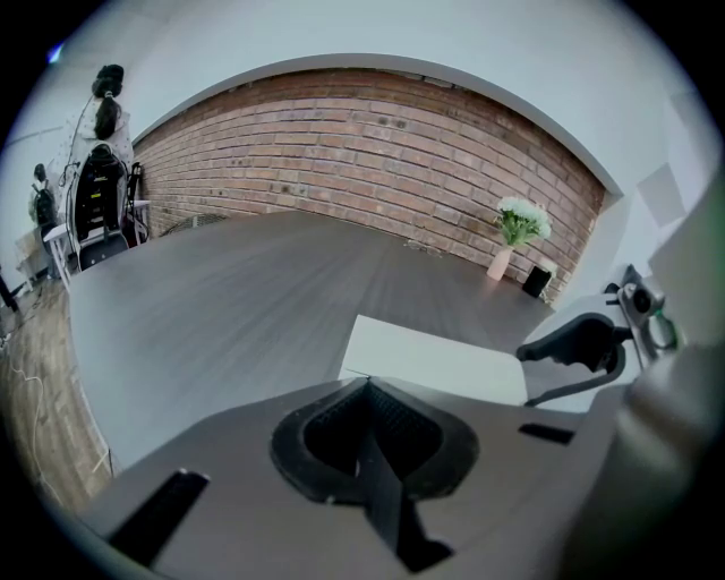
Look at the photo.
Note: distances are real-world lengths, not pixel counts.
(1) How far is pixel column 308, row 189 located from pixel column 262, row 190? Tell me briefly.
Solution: roughly 27.4 cm
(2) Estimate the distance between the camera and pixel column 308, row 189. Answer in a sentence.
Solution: The camera is 67.1 cm from pixel column 308, row 189.
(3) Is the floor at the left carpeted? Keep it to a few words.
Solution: No, it's wood-look flooring
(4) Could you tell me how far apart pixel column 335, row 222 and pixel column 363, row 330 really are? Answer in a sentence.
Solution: They're about 57.7 cm apart.
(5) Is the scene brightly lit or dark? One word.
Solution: Bright
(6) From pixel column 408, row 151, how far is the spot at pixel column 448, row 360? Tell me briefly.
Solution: About 71.5 cm, straight-line.
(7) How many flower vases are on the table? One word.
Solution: One
